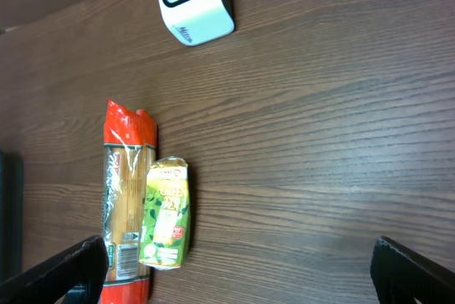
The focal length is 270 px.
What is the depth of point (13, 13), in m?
0.65
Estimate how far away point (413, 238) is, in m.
0.27
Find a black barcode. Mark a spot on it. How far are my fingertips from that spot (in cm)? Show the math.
Where the fingertips would meet: at (237, 251), depth: about 9.5 cm
Black barcode: at (126, 263), depth: about 35.2 cm
Ahead = object depth - fingertip depth = 35.2 - 9.5 = 25.7 cm
Right of the fingertips: about -14.3 cm
Down from the fingertips: about 11.0 cm
Distance = sqrt(ahead^2 + right^2 + down^2) = sqrt(25.7^2 + (-14.3)^2 + 11.0^2) = 31.4 cm
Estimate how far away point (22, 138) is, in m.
0.58
